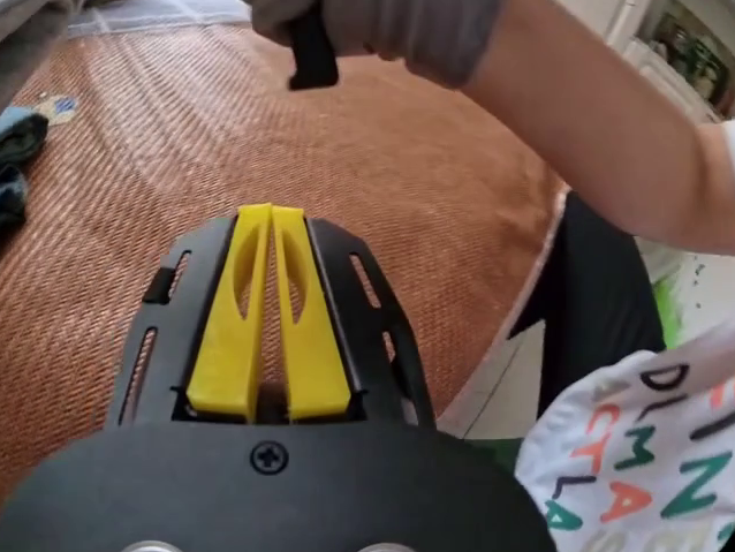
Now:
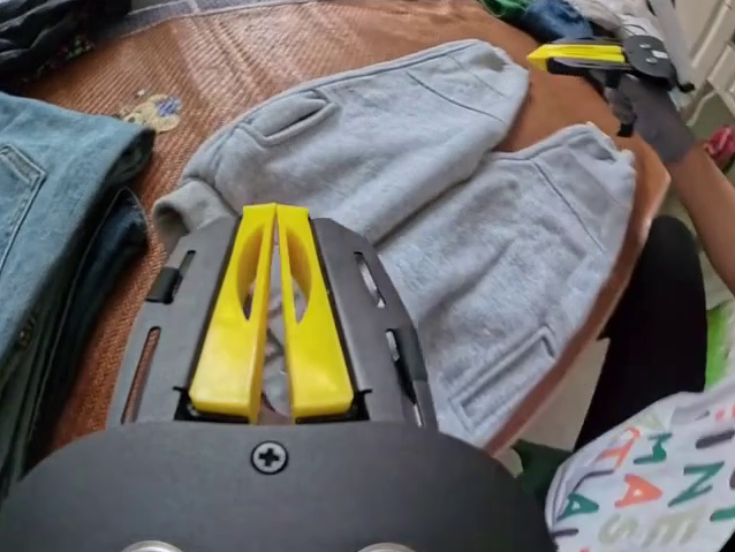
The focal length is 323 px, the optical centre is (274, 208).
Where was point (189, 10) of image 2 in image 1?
[98, 30]
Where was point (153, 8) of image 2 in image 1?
[66, 28]
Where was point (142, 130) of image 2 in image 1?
[33, 115]
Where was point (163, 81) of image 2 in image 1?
[65, 84]
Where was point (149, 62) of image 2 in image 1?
[55, 70]
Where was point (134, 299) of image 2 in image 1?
[5, 265]
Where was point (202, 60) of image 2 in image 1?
[104, 67]
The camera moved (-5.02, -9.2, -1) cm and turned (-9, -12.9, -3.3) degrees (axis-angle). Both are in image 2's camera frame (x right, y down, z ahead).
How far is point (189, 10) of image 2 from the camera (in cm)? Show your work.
In image 1: (98, 30)
Lens distortion: too large to triangulate
Depth by eye ≈ 64.7 cm
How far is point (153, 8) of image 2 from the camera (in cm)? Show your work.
In image 1: (66, 28)
Lens distortion: too large to triangulate
Depth by eye ≈ 64.9 cm
